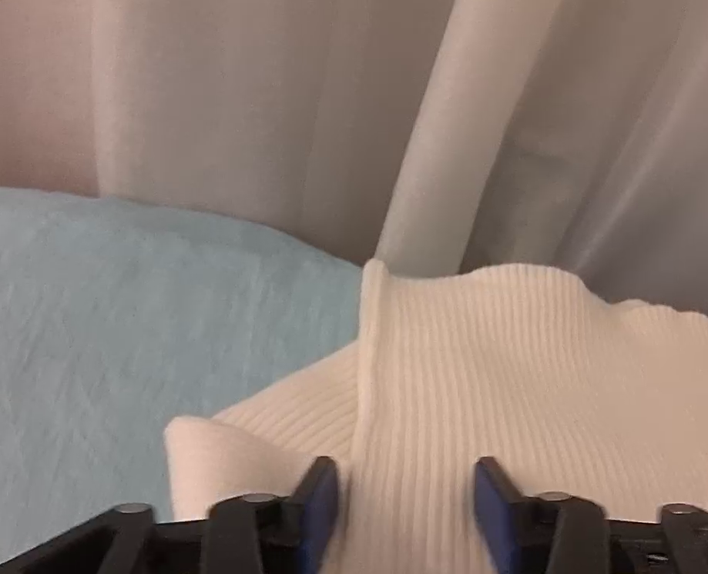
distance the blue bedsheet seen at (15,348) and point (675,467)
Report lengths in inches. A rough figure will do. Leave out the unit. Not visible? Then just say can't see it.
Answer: 10
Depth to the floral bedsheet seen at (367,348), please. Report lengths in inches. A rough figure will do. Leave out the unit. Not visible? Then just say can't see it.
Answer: can't see it
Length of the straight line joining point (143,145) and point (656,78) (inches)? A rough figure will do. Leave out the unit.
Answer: 12
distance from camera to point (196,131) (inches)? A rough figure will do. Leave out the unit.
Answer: 12
